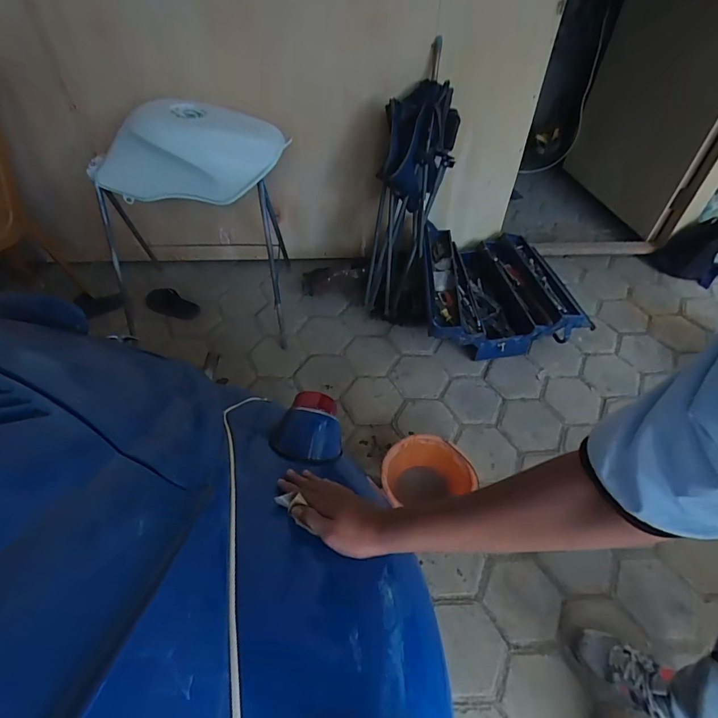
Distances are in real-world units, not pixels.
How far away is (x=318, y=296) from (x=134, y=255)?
89.6 cm

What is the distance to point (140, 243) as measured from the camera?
184.2 centimetres

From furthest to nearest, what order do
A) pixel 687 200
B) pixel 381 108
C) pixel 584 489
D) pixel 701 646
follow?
pixel 687 200
pixel 381 108
pixel 701 646
pixel 584 489

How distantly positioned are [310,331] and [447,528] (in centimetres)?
132.1

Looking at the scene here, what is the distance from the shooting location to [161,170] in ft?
4.368

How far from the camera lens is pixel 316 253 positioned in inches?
76.32

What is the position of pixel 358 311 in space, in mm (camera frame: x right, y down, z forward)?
(-1, -194, 1720)

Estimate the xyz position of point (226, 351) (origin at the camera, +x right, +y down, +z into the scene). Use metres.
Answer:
(-0.539, -0.031, 1.741)

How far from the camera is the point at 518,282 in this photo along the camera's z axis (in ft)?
5.522

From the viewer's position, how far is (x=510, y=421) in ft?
4.677

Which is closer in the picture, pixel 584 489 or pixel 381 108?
pixel 584 489

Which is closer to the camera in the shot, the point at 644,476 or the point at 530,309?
the point at 644,476

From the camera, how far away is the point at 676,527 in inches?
11.75

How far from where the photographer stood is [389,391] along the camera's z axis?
149.0cm

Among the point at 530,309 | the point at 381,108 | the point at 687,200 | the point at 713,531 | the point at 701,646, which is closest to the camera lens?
the point at 713,531

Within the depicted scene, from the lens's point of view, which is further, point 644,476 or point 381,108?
point 381,108

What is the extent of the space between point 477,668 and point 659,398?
0.989 metres

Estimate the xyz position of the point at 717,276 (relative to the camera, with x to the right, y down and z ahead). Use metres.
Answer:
(1.622, -0.374, 1.930)

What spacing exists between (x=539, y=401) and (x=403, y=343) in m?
0.519

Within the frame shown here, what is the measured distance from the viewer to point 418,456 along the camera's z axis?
1.201m

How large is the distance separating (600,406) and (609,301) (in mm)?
567

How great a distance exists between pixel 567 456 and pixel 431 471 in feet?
2.773

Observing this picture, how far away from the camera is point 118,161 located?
4.342 feet
